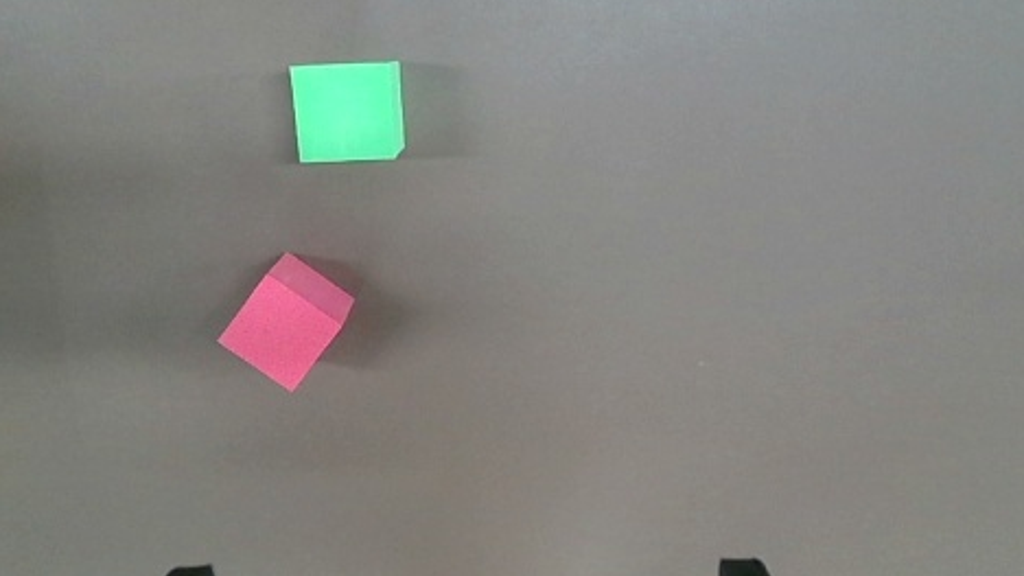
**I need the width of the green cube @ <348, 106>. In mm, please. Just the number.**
65

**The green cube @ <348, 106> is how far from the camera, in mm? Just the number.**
527

